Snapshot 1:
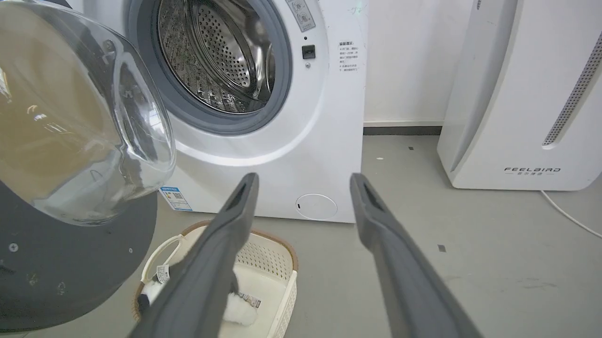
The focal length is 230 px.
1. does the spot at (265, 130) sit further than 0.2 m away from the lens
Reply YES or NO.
YES.
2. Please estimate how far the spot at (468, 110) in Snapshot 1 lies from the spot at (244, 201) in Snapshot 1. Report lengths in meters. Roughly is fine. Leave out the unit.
0.73
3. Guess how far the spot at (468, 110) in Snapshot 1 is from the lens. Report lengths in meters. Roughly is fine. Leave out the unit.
0.61
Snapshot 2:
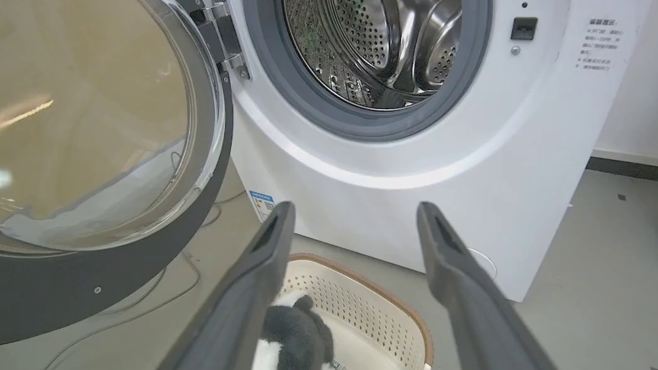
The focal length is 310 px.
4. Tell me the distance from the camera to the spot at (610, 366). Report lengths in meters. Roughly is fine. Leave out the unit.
0.45
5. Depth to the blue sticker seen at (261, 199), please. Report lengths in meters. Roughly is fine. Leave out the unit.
0.72
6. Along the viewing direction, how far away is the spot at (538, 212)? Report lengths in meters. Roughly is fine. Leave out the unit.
0.40
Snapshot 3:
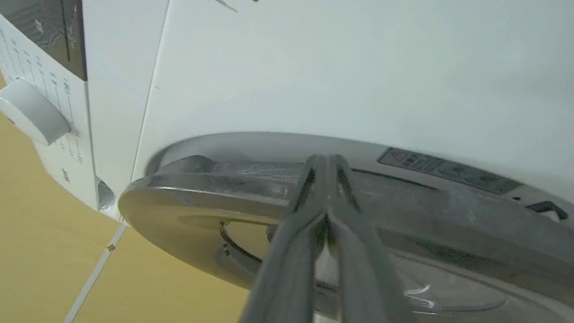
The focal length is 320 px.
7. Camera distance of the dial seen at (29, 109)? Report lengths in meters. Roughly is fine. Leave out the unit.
0.28
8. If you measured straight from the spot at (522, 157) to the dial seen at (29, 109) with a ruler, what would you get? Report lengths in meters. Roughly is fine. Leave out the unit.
0.35
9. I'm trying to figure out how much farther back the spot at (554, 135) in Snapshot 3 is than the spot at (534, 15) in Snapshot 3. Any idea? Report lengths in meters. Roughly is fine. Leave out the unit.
0.03
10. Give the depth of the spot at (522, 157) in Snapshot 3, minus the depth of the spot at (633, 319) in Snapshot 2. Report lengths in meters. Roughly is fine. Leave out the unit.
-0.36
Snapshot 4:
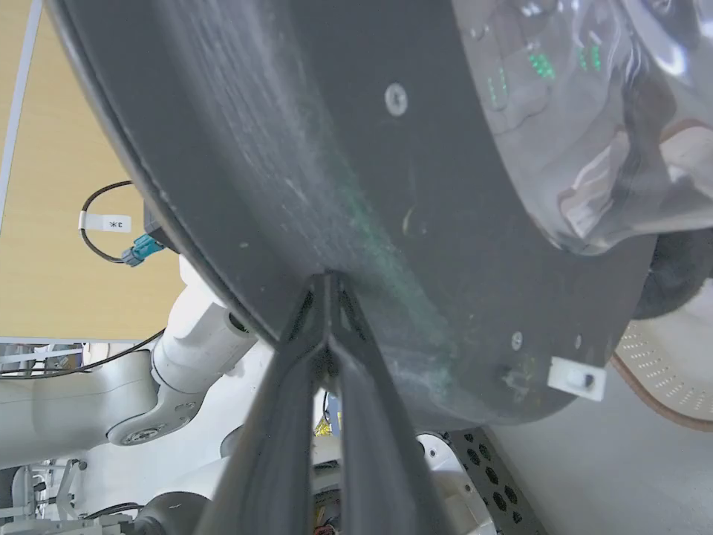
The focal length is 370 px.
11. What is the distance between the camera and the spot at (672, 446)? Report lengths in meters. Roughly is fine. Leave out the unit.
0.49
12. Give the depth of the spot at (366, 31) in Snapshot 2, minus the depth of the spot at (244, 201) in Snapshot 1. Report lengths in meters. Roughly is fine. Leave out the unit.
0.67
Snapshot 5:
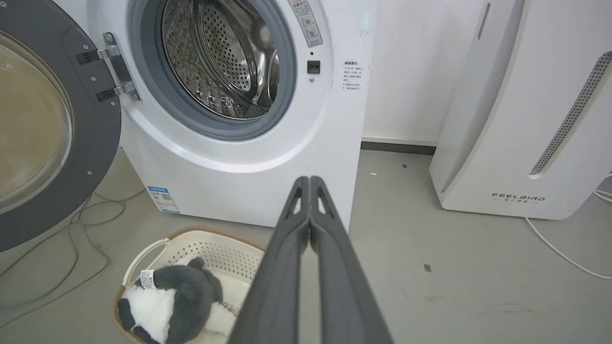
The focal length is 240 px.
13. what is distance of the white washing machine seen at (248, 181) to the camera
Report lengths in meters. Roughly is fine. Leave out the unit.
0.60
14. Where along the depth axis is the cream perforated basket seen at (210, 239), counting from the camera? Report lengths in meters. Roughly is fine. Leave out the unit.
0.56
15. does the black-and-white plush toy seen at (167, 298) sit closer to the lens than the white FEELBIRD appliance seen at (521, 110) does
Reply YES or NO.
YES.
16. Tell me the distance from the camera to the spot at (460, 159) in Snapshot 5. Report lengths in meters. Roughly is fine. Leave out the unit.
0.67
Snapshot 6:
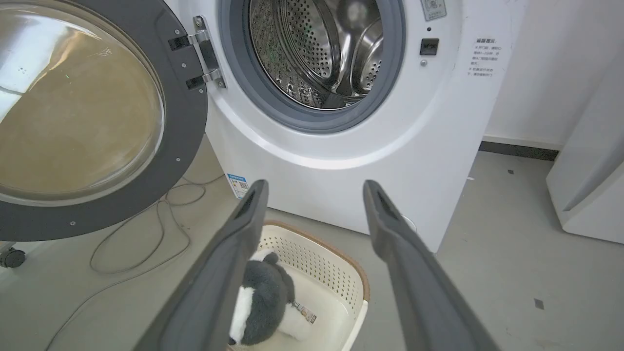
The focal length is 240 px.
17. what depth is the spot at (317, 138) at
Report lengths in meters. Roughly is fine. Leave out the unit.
0.52
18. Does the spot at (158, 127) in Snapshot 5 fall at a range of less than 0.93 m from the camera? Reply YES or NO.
YES.
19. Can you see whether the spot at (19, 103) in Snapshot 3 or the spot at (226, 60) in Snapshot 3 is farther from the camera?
spot at (19, 103) in Snapshot 3
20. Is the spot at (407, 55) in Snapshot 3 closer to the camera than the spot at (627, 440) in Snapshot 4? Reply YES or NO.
YES.
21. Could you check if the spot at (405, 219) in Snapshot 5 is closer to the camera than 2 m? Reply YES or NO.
YES.
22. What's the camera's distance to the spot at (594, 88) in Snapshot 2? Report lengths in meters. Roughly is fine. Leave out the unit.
0.29
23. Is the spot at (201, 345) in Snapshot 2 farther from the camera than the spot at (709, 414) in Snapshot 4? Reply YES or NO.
NO.
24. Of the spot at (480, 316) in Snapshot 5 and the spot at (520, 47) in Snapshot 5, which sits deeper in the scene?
spot at (480, 316) in Snapshot 5
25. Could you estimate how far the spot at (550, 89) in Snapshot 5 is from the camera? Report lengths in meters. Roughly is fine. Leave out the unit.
0.47
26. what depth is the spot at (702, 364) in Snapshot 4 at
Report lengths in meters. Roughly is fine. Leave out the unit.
0.47
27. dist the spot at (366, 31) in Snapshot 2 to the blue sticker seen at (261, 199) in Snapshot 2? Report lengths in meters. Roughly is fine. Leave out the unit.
0.48
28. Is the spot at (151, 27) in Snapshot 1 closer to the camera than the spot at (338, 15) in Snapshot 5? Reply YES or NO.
NO.
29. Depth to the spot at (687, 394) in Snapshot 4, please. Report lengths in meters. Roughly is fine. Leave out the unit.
0.46
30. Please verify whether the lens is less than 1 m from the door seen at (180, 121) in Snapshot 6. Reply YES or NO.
YES.
